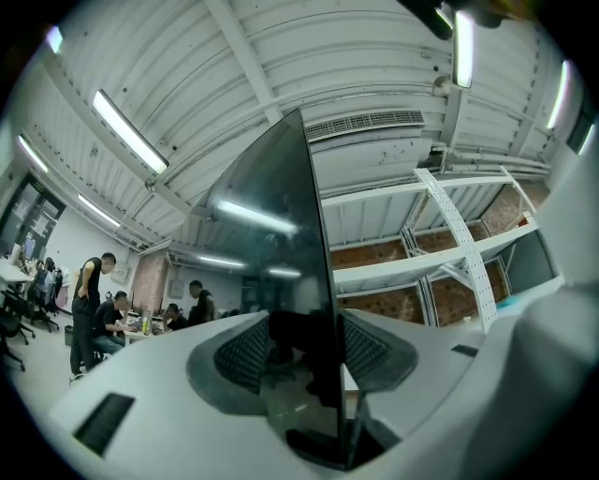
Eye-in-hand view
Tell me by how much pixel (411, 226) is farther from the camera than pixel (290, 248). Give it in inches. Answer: Pixel (411, 226) is farther by 36.8 inches.
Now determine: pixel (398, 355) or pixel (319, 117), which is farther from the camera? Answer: The more distant is pixel (319, 117).
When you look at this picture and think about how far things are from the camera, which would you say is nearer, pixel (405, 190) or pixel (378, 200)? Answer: Pixel (405, 190) is closer to the camera.
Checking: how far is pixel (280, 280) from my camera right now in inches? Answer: 4.2 inches, roughly.
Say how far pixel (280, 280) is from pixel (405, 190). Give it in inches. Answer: That's roughly 33.8 inches.
